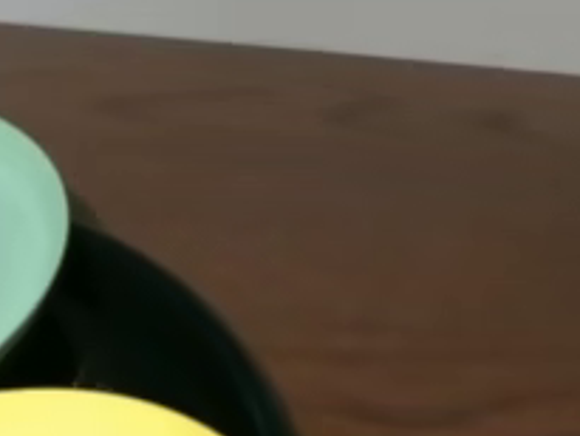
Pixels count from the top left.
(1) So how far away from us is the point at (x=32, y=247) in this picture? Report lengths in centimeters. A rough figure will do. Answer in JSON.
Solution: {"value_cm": 36}
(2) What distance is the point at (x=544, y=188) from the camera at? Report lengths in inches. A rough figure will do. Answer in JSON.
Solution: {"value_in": 19}
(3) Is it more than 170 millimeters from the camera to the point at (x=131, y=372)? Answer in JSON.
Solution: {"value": true}
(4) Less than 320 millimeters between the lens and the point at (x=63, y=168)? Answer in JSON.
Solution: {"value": false}
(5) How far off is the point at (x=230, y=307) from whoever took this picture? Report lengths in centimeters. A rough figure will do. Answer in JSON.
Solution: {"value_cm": 38}
